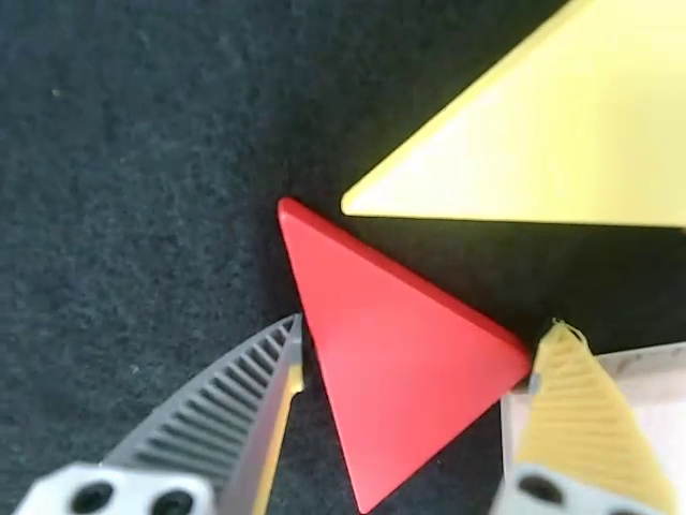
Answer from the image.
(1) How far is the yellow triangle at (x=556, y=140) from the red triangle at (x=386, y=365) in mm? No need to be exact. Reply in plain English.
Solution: Estimated: 57 mm.
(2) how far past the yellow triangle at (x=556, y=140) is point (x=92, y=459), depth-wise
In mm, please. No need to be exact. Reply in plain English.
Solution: Point (x=92, y=459) is 62 mm farther back.
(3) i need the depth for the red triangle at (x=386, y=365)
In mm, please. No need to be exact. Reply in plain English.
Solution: Roughly 107 mm.
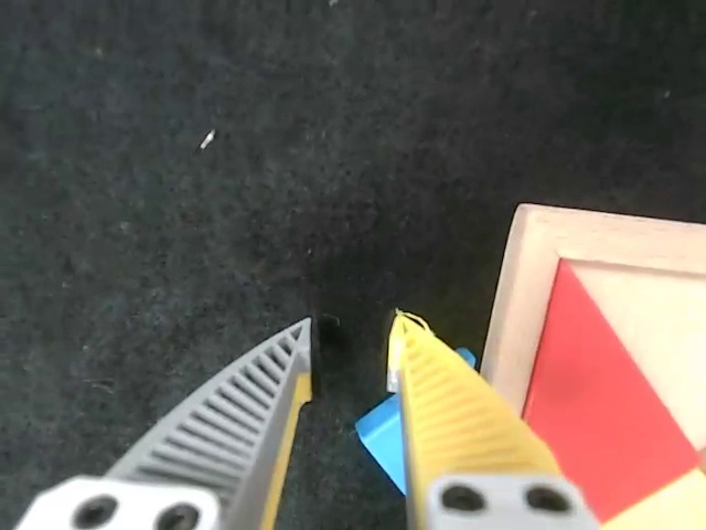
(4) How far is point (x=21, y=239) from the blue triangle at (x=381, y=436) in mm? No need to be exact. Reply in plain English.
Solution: Estimated: 98 mm.
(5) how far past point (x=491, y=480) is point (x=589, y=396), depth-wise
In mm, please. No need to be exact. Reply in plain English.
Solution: Point (x=589, y=396) is 49 mm farther back.
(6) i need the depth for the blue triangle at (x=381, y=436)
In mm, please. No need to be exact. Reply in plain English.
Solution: Roughly 122 mm.
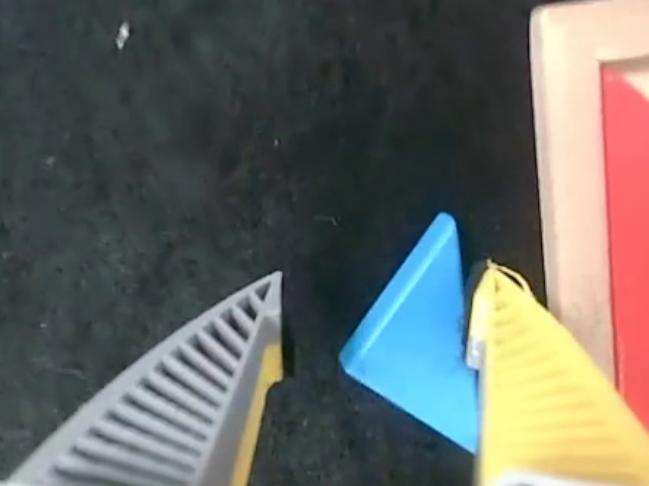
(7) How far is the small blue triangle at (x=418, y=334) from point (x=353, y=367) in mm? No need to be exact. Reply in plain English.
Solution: Estimated: 15 mm.
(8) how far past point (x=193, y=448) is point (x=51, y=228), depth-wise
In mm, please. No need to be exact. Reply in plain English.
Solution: Point (x=51, y=228) is 46 mm farther back.
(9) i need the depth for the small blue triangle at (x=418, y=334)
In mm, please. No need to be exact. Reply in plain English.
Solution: Roughly 128 mm.
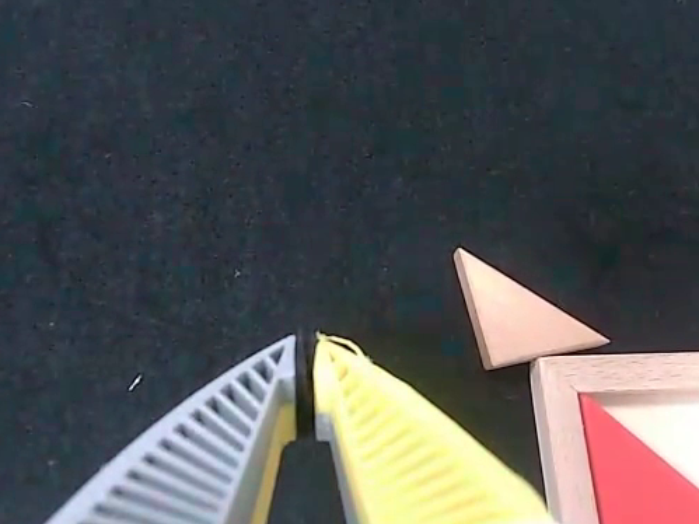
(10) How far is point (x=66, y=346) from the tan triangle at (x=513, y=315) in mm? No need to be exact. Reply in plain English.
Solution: Estimated: 120 mm.
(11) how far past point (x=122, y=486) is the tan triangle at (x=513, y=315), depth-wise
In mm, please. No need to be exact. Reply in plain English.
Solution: The tan triangle at (x=513, y=315) is 83 mm farther back.
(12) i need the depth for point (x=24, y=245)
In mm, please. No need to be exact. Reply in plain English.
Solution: Roughly 178 mm.
